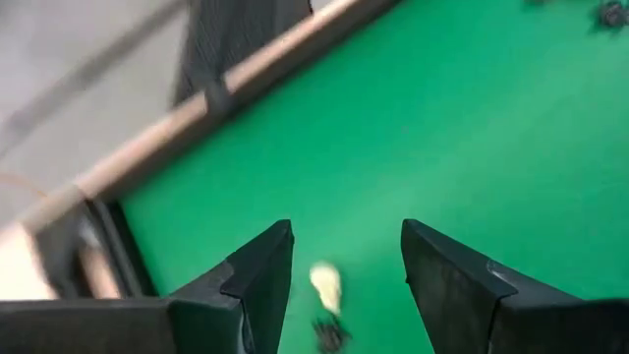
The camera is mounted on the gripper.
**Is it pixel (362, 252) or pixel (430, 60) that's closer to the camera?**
pixel (362, 252)

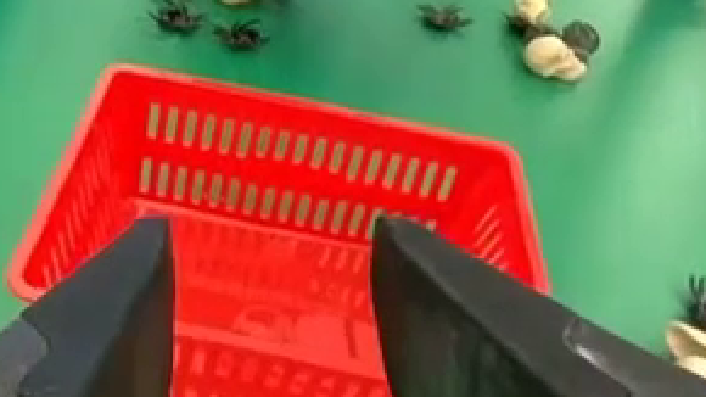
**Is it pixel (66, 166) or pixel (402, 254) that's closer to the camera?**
pixel (402, 254)

